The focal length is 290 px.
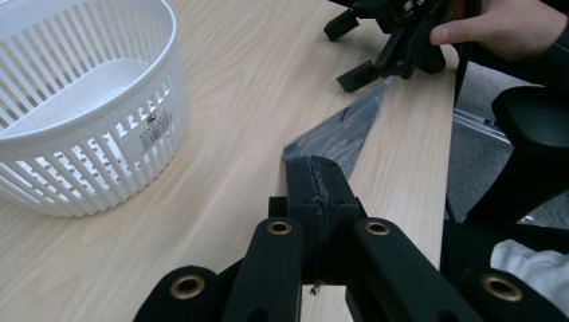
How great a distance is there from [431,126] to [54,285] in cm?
35.6

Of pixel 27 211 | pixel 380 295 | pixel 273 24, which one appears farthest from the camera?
pixel 273 24

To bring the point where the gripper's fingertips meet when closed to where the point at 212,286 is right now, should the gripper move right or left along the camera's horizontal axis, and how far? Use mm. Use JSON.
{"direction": "left", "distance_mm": 24}

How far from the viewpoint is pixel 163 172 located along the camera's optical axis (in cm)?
24.4

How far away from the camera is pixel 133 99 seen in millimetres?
164

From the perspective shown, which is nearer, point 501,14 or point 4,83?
point 4,83

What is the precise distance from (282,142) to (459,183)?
1063 millimetres

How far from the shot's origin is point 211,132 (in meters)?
0.274

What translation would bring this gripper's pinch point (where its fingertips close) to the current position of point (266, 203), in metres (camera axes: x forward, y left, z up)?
(0.127, 0.025, -0.027)

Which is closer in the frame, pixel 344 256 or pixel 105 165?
pixel 344 256

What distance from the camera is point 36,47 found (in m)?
0.208

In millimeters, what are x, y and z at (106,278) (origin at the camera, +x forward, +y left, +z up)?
(194, 120, -79)

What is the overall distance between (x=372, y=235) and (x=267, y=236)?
25mm

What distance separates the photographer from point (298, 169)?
115 millimetres

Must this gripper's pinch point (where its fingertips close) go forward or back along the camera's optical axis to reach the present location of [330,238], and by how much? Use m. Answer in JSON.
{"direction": "back", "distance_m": 0.031}

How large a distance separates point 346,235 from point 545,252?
359 mm

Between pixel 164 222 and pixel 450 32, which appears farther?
pixel 450 32

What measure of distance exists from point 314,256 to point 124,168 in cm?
16.5

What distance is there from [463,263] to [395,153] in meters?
0.131

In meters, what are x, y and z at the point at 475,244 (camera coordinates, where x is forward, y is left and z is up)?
(0.312, -0.206, -0.090)

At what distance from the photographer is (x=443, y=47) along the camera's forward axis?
0.408m

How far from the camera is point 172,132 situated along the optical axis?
0.223m

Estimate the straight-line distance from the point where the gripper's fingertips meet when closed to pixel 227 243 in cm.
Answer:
12.9

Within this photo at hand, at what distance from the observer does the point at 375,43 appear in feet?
1.290

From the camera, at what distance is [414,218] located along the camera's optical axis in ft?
0.824

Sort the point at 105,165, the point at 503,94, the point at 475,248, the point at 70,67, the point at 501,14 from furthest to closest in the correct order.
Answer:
the point at 503,94 → the point at 475,248 → the point at 501,14 → the point at 70,67 → the point at 105,165

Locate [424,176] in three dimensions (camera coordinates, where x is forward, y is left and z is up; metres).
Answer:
(0.278, -0.134, -0.015)
